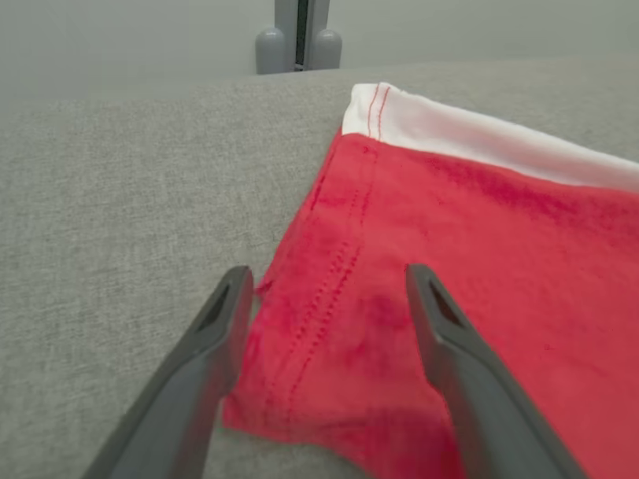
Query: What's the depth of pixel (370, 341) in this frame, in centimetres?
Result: 11.4
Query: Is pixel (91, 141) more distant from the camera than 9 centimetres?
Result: Yes
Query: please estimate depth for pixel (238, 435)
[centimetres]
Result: 10.2
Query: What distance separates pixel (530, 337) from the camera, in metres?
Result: 0.116
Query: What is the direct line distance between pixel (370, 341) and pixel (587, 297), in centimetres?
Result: 7.9
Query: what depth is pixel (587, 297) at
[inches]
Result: 5.0
